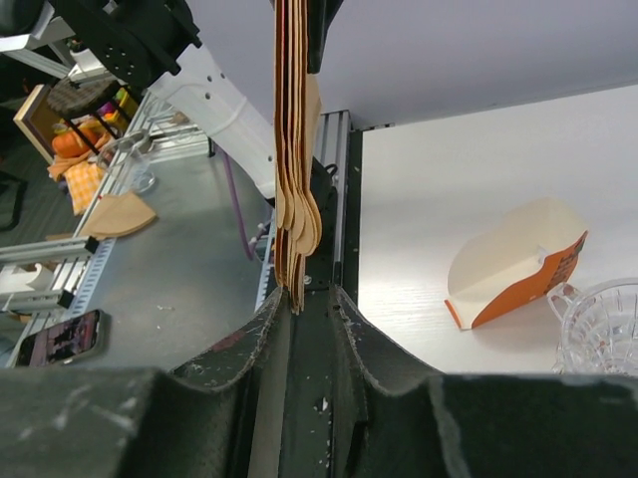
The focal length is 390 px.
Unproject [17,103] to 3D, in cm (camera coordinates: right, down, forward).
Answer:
(-219.7, -101.6, 281.4)

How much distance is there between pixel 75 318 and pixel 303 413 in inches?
17.64

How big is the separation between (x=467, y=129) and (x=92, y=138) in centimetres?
211.9

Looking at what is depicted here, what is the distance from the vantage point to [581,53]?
660mm

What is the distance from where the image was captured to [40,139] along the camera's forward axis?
2.254 m

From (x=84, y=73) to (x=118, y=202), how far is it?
657 millimetres

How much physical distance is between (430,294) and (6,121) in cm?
364.9

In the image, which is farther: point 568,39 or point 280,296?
point 568,39

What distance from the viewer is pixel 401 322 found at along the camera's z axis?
0.522 m

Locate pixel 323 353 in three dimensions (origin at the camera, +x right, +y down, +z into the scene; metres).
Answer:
(0.006, 0.149, 0.527)

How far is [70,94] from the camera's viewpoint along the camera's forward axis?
1582 mm

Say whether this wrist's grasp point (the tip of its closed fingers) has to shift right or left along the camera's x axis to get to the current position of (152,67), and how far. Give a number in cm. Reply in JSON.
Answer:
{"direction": "left", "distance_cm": 16.0}

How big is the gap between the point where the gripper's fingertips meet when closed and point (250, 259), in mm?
520

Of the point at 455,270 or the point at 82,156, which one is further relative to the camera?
the point at 82,156

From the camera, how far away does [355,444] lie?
0.197 feet

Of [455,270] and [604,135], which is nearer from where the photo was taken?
[455,270]

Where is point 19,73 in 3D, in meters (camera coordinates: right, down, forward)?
(-2.088, -1.181, 2.694)

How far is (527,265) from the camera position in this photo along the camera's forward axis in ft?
1.687

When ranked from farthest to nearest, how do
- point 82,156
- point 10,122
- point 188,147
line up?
point 10,122 > point 82,156 > point 188,147

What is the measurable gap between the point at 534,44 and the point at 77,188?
2282mm

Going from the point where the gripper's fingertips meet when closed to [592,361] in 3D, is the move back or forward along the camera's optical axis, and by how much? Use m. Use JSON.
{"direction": "forward", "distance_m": 0.128}

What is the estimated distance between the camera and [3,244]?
2.314 m

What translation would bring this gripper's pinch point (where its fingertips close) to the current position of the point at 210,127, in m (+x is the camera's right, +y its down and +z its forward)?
(-0.122, -0.153, 0.305)

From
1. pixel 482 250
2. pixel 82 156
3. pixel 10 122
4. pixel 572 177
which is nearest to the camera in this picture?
pixel 482 250

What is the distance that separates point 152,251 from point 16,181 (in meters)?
2.604

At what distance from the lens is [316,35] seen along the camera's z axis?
0.152m

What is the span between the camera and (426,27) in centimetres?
65.1
